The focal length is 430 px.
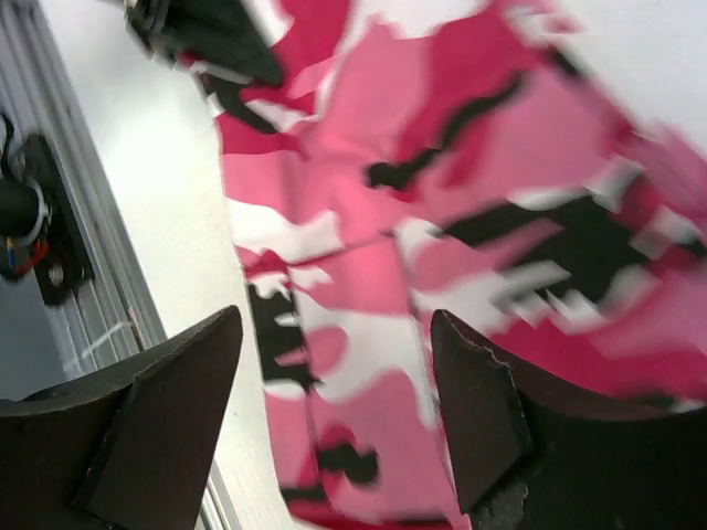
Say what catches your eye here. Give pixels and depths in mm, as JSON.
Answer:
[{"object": "trousers", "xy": [443, 222], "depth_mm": 252}]

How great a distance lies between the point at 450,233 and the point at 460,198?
0.021 m

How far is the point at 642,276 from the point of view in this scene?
8.22 inches

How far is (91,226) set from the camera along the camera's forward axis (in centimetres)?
43.4

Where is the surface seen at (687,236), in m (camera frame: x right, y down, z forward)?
(0.158, -0.017, 0.203)

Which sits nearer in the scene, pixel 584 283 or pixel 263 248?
pixel 584 283

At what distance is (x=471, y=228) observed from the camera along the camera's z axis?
9.66 inches

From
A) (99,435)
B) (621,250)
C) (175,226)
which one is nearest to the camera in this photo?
(99,435)

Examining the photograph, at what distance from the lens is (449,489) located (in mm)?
216

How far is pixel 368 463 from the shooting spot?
233 mm

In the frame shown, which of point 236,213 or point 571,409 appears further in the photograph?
point 236,213

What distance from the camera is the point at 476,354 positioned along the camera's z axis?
0.102 meters

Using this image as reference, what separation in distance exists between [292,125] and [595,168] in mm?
188

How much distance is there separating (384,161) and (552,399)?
0.708 feet

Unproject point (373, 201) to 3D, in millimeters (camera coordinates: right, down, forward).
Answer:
(12, -44, 270)

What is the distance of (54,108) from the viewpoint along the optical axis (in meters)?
0.478

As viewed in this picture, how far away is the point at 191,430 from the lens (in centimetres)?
10.6

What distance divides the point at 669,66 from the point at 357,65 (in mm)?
178
